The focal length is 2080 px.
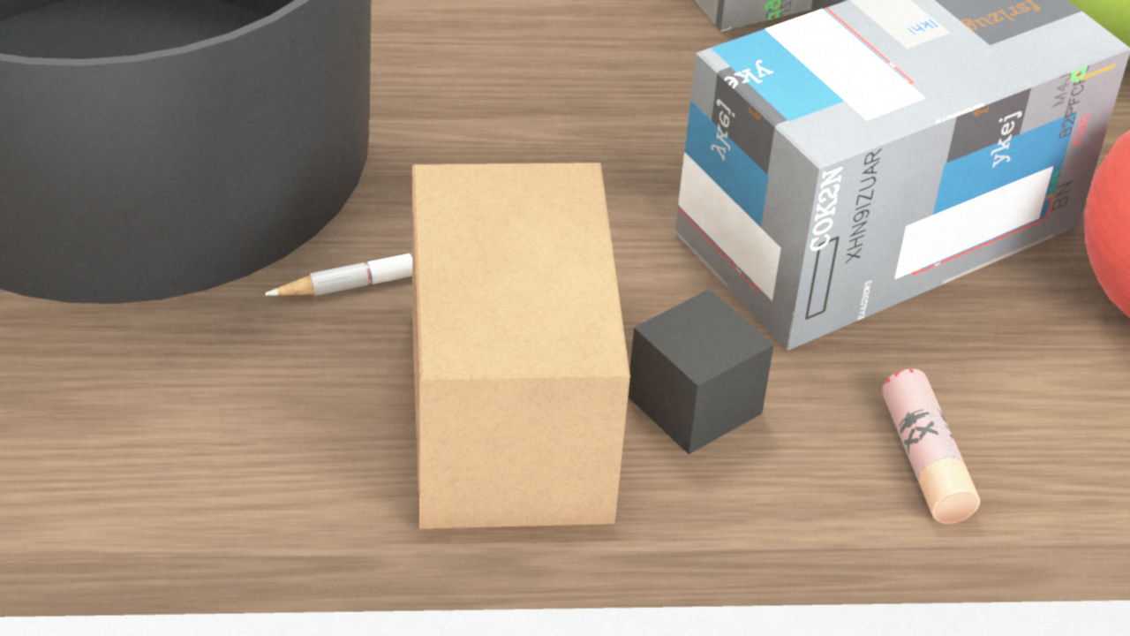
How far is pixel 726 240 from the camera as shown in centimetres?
66.1

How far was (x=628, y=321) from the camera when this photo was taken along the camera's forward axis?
658 mm

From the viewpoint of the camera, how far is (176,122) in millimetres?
608

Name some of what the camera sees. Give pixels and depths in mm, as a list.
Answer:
- cube (699,370): 603 mm

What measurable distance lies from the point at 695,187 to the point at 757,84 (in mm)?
52

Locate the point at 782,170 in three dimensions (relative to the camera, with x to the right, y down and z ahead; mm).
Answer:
(65, -44, 617)

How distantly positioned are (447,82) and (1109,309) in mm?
243

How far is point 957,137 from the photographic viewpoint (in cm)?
62.8

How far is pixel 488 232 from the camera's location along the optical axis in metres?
0.59

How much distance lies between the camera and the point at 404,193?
0.70 m

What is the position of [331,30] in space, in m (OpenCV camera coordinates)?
(-0.071, -0.087, 0.632)

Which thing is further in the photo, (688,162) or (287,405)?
(688,162)

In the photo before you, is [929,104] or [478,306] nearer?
[478,306]

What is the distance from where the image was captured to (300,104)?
2.086 ft

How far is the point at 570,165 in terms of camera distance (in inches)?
24.22

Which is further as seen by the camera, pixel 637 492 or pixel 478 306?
pixel 637 492

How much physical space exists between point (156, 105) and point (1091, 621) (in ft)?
3.20

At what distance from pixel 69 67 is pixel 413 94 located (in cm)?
17.4
